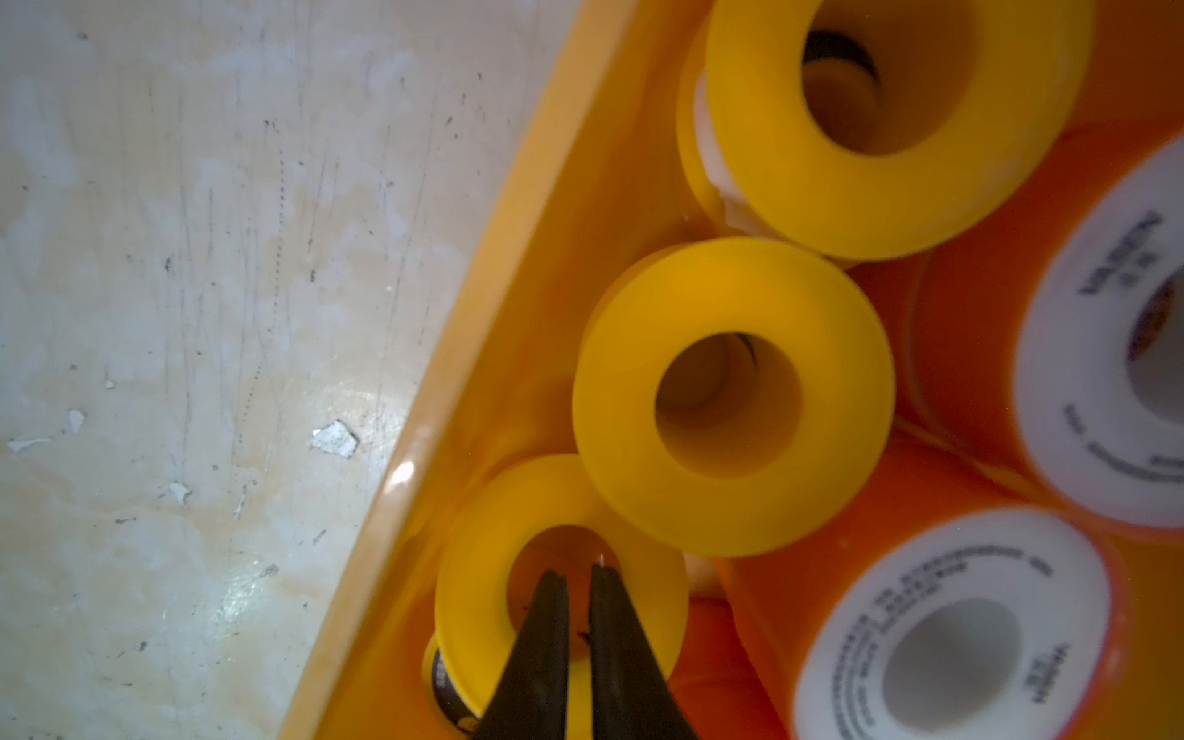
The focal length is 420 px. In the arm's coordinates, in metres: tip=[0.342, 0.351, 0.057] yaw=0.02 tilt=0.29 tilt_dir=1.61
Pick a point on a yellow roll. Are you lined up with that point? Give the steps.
Yellow roll: pixel (474, 597)
Where the gripper would land: (581, 499)
Offset right in the image ≈ -0.023 m
Offset up in the image ≈ 0.002 m
Image right, in the arm's axes = (cos(yaw), sin(yaw)) = (cos(0.02), sin(0.02)) = (1.000, 0.020)
Image up, in the arm's axes = (-sin(yaw), cos(yaw)) = (-0.020, 1.000)
Move = offset right * image right + offset up * image up = -0.023 * (1.000, 0.020) + 0.002 * (-0.020, 1.000) = (-0.023, 0.002) m
Goal = tip + move = (0.342, 0.351) + (-0.023, 0.002) = (0.319, 0.353) m
Length of the move = sqrt((-0.023)^2 + 0.002^2) = 0.023 m
Lined up (within 0.02 m)? 0.023 >= 0.02, so no
